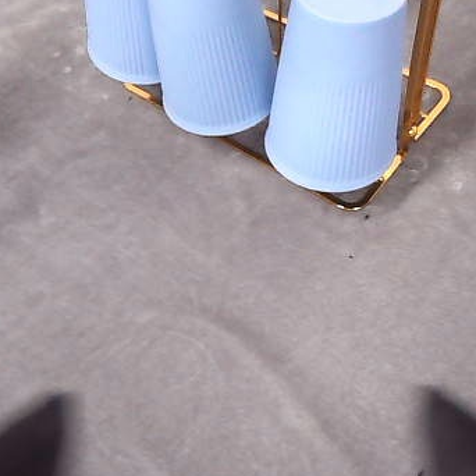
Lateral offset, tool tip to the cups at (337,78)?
5 cm to the right

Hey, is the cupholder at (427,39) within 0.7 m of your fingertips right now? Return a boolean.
true

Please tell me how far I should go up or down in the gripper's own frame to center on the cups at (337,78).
4 cm up

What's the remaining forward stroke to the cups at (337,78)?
23 cm

